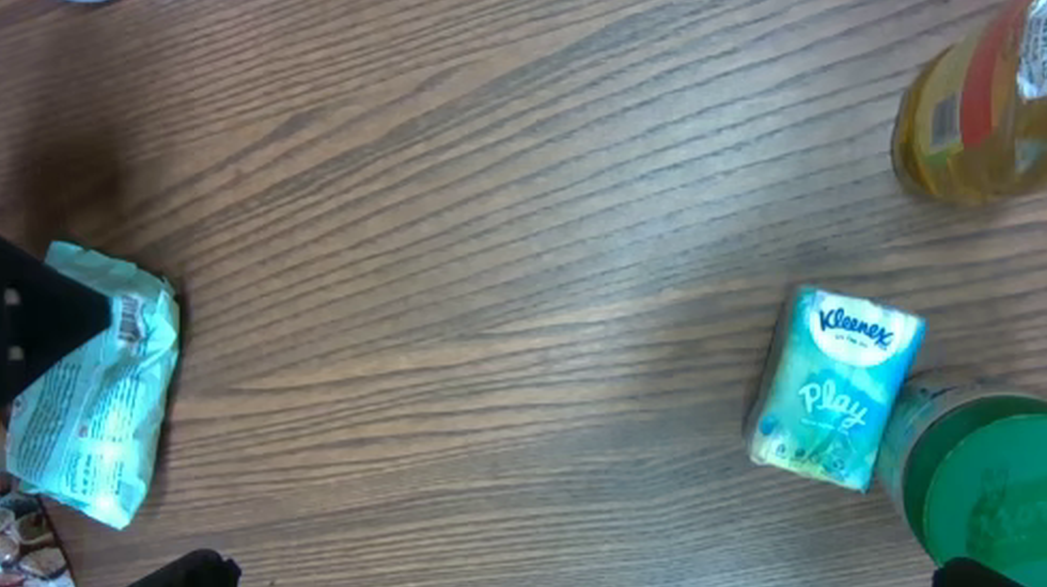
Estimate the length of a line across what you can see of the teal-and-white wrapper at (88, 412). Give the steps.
Actual size ~ 12.1 cm
Edges: (68, 501), (123, 262)
Apparent size = sqrt((123 - 68)**2 + (501 - 262)**2) = 245 px
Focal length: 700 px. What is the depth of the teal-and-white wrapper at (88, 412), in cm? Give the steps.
Depth = focal length * actual size / apparent size = 700 * 12.1 / 245 = 34.6 cm
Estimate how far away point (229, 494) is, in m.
0.357
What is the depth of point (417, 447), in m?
0.335
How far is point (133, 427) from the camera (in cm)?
33.5
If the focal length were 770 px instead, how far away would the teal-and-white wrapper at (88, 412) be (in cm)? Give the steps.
Depth = focal length * actual size / apparent size = 770 * 12.1 / 245 = 38.0 cm
